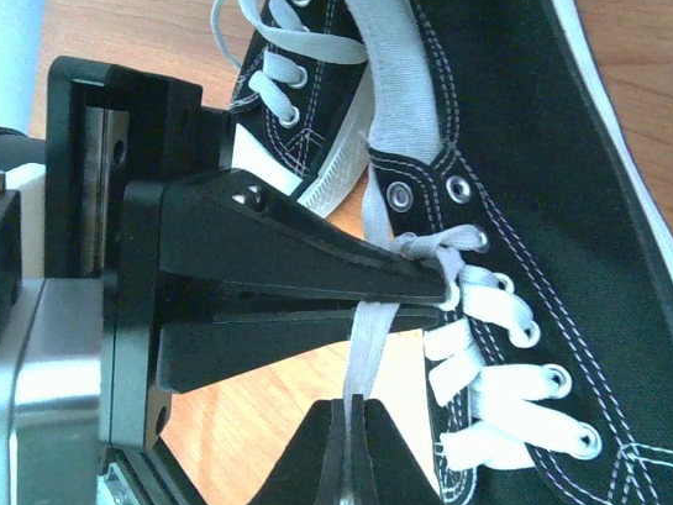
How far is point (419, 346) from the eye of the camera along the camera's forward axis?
8.30 inches

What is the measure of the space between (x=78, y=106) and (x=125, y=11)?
36.7 centimetres

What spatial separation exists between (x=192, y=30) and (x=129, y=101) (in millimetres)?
255

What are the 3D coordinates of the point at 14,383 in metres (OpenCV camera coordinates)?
(-0.038, 0.016, 0.057)

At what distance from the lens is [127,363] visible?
0.385 ft

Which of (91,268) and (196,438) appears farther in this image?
(196,438)

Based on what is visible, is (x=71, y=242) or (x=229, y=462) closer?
(x=71, y=242)

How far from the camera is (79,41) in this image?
47.9 centimetres

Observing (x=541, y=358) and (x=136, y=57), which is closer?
(x=541, y=358)

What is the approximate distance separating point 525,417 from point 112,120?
0.132 metres

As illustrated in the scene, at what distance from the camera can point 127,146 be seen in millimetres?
119

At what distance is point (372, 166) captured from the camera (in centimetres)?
16.1

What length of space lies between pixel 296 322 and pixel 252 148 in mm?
122

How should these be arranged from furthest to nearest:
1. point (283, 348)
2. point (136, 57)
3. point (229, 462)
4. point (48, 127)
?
point (136, 57) → point (229, 462) → point (283, 348) → point (48, 127)

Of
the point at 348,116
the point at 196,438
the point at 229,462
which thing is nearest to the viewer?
the point at 348,116

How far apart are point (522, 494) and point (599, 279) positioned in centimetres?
6.5

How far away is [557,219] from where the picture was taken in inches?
5.70

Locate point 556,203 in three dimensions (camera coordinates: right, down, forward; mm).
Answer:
(66, -15, 145)

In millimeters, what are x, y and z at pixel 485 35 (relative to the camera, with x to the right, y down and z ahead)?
(48, -70, 153)

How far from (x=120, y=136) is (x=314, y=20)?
119mm

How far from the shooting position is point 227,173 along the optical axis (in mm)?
145

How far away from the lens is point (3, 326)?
64 mm

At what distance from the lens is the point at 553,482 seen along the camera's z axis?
5.17 inches
